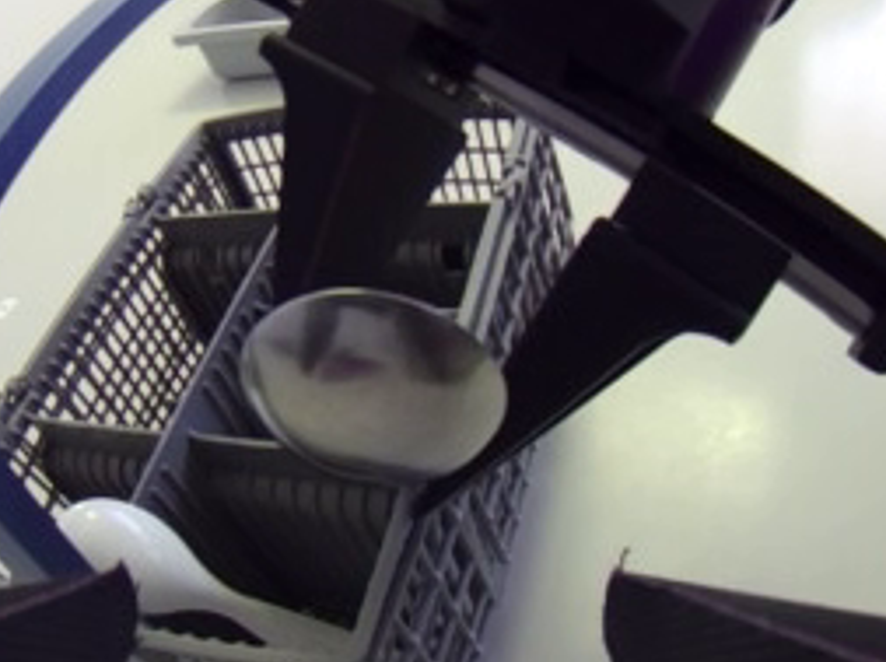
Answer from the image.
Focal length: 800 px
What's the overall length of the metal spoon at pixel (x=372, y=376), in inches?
1.8 in.
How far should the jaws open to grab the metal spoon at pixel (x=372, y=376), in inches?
1.3 in.
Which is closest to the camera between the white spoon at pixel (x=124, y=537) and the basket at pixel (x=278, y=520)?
The white spoon.
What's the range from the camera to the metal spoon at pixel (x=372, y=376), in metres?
0.130 m.
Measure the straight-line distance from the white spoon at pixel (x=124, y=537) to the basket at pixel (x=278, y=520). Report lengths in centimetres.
5.2 cm.
